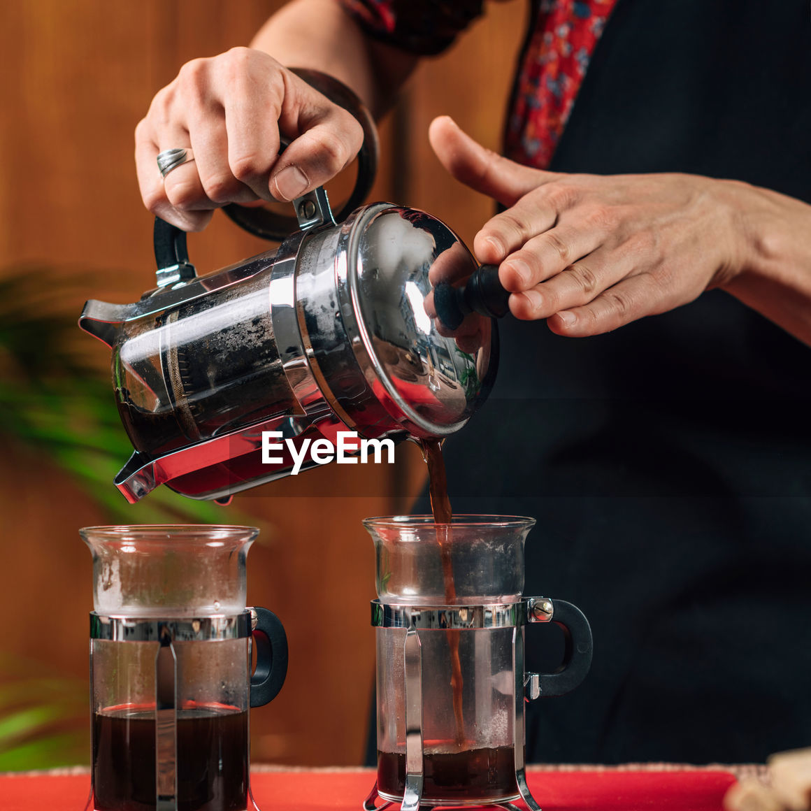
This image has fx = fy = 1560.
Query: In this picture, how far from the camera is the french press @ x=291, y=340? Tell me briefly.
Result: Maybe 583 millimeters.
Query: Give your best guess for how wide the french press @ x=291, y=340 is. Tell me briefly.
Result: Around 97 millimeters, I'd say.
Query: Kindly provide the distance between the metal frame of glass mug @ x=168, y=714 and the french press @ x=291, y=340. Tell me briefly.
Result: Roughly 146 millimeters in a straight line.
